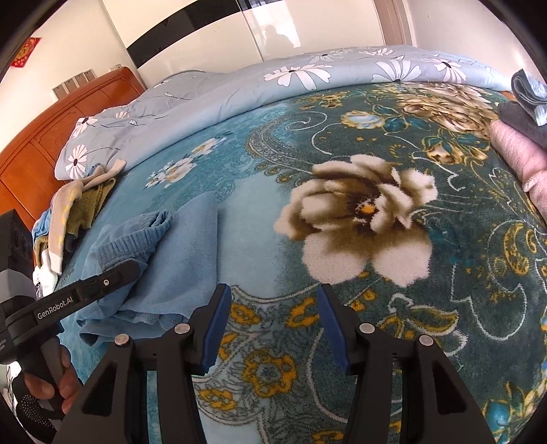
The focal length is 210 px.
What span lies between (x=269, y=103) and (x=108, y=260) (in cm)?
49.1

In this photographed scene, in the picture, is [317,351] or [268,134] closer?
[317,351]

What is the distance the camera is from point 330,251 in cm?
16.1

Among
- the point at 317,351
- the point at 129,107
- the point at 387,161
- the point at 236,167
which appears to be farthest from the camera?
the point at 129,107

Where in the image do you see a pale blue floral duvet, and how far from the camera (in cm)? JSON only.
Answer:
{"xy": [307, 78], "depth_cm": 39.9}

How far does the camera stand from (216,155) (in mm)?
366

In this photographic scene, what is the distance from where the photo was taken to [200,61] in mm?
1210

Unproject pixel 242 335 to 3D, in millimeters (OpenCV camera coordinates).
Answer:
(-22, 75, 143)

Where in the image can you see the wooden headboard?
(51, 136)

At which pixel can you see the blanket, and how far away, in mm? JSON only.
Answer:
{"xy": [359, 219], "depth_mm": 169}

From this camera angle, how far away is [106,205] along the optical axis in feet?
1.622

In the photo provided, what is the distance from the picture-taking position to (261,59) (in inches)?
48.66

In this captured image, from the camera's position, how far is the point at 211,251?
0.191 m

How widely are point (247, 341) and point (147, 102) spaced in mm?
1193

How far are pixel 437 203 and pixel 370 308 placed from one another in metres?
0.120

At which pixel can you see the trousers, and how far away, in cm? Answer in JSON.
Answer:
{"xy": [161, 266], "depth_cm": 17.4}

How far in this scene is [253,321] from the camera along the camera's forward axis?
0.148 meters

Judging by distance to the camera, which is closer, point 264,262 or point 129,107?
point 264,262

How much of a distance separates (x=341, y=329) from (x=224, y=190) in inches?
9.35

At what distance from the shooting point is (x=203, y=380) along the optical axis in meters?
0.129

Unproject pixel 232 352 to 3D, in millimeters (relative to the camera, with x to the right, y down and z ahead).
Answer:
(-30, 88, 137)
